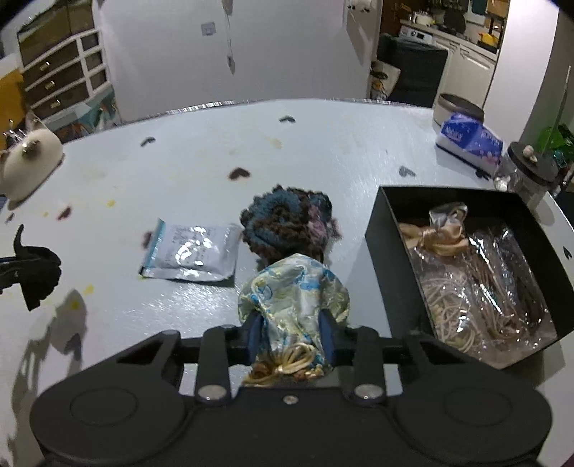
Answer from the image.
<question>Of point (241,340) and the desk located at (323,151), is the latter farther from the camera? Format: JSON</question>
<answer>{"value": true}</answer>
<question>Seen from the camera, which is farther off, point (224,82) or point (239,189)? Format: JSON</question>
<answer>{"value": "point (224,82)"}</answer>
<question>Tell me the distance from the viewpoint to point (326,190). I need it in millimetres. Roughly is fine. Format: JSON</question>
<answer>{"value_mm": 322}</answer>
